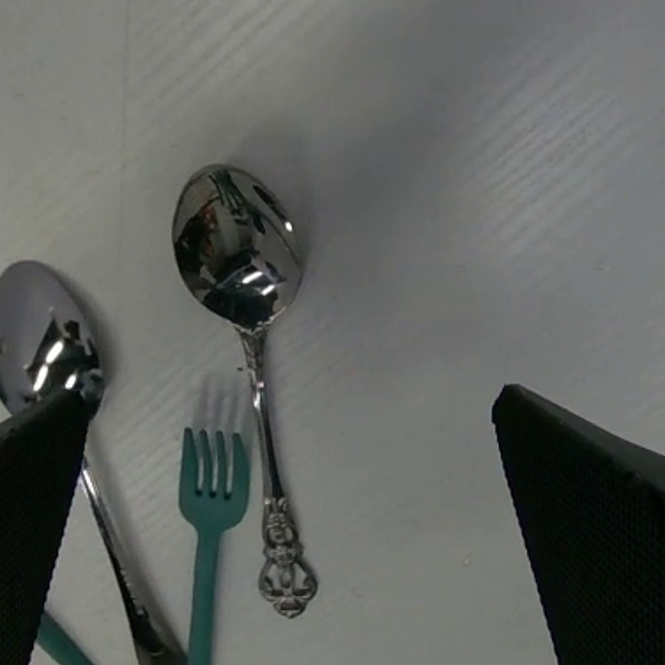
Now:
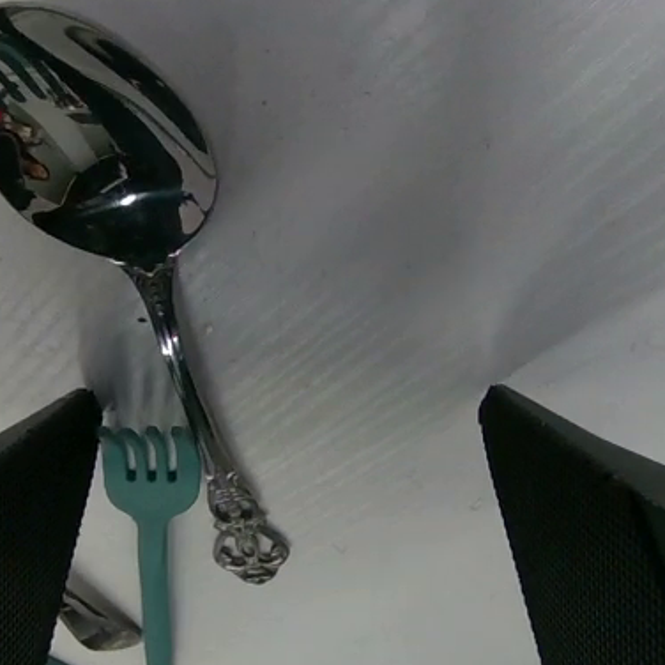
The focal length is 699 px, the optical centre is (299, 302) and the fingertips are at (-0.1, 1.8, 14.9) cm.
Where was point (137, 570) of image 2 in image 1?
[191, 590]
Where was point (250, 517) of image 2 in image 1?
[291, 546]
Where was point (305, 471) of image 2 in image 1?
[337, 508]
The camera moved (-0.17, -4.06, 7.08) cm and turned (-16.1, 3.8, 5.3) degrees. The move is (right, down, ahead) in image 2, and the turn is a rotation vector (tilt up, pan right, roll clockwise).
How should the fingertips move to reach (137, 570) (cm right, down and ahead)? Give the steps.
In image 1: (191, 590)
Lens distortion: small
Corrected for the turn = (191, 590) rotated by (16.1, -3.8, -5.3) degrees = (169, 391)
Disparity in y = 391 - 570 = -179 px
Pixels from centre = 391 - 302 = 89 px
Depth = (focal length × move down - pixels from centre × move ahead) / disparity = (699 × (-4.06) - 89 × 7.08) / (-179) = (-2837.94 - 630.12) / (-179) = -3468.06 / (-179) = 19.4 cm
Right of the camera = (x - centre x) × depth / focal length = (137 - 299) × 19.4 / 699 = -4.5 cm
Down from the camera = (y - centre y) × depth / focal length = (570 - 302) × 19.4 / 699 = 7.4 cm
From the fingertips = (right, down, depth) - fingertips = (-4.5, 7.4, 19.4) - (-0.1, 1.8, 14.9) = (-4.4, 5.6, 4.5) cm
Would the fingertips close on that exact spot? no
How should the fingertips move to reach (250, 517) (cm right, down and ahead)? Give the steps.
In image 1: (291, 546)
Lens distortion: small
Corrected for the turn = (291, 546) rotated by (16.1, -3.8, -5.3) degrees = (259, 343)
Disparity in y = 343 - 517 = -174 px
Pixels from centre = 343 - 302 = 41 px
Depth = (focal length × move down - pixels from centre × move ahead) / disparity = (699 × (-4.06) - 41 × 7.08) / (-174) = (-2837.94 - 290.28) / (-174) = -3128.22 / (-174) = 18.0 cm
Right of the camera = (x - centre x) × depth / focal length = (250 - 299) × 18.0 / 699 = -1.3 cm
Down from the camera = (y - centre y) × depth / focal length = (517 - 302) × 18.0 / 699 = 5.5 cm
From the fingertips = (right, down, depth) - fingertips = (-1.3, 5.5, 18.0) - (-0.1, 1.8, 14.9) = (-1.2, 3.7, 3.1) cm
Would the fingertips close on that exact spot? no
